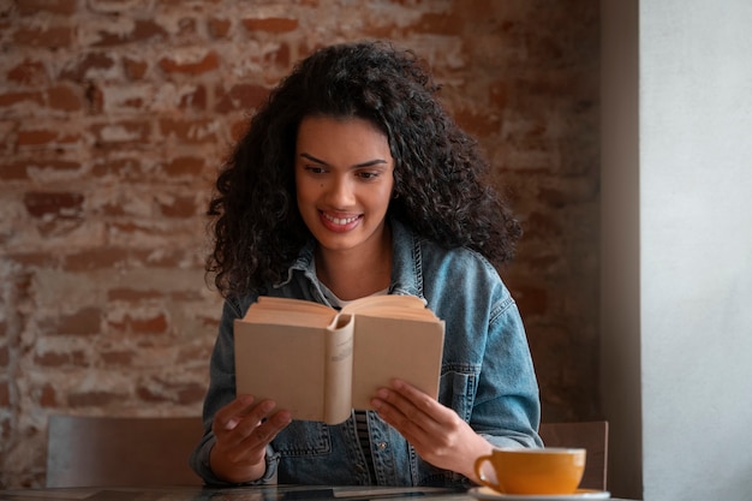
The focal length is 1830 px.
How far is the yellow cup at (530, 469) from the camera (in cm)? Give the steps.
Edge pixels: (474, 472), (584, 472)
True size ≈ 10.6 cm
Size in pixels = 584 - 474 = 110 px
Depth = focal length × true size / size in pixels = 1830 × 10.6 / 110 = 176.3 cm
